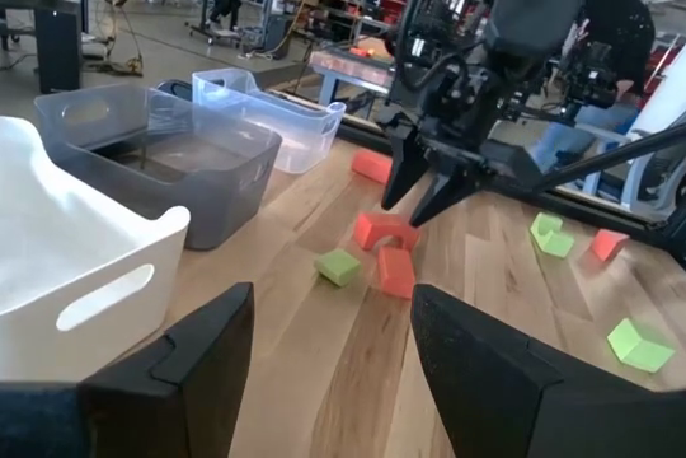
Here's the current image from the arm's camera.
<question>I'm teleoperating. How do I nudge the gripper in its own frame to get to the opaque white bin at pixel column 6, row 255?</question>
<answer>229 mm to the left, 62 mm down, 179 mm forward</answer>
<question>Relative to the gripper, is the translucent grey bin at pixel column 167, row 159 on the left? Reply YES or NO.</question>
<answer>YES</answer>
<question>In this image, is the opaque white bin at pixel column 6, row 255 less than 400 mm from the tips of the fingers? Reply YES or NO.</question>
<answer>YES</answer>
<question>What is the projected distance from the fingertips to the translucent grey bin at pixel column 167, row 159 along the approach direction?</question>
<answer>402 mm</answer>
